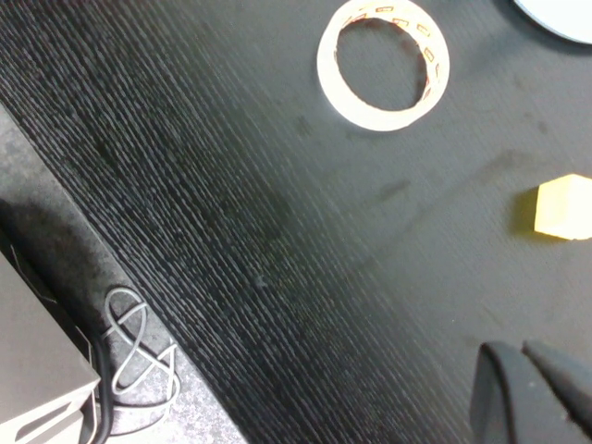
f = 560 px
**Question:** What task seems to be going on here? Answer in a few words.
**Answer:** Probably picking up or moving tabletop objects

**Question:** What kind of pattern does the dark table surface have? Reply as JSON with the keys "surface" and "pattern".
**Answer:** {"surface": "dark tabletop", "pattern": "fine streaks like wood grain"}

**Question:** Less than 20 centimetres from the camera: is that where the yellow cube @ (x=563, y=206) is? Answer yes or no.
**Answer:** no

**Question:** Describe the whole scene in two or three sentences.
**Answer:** A dark tabletop fills most of the view, with several small objects on it and a pale rounded object cut off at the top right. Past the table's edge at the lower left, there is a grey speckled floor with loose cables and part of a grey, boxy object. Dark gripper parts show in the lower right corner.

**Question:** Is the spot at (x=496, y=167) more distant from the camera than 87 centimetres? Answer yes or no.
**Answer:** no

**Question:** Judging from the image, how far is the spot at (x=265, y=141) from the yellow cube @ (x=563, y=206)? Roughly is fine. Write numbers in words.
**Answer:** twenty-three centimetres

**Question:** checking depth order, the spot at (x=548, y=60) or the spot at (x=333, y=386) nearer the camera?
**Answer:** the spot at (x=333, y=386)

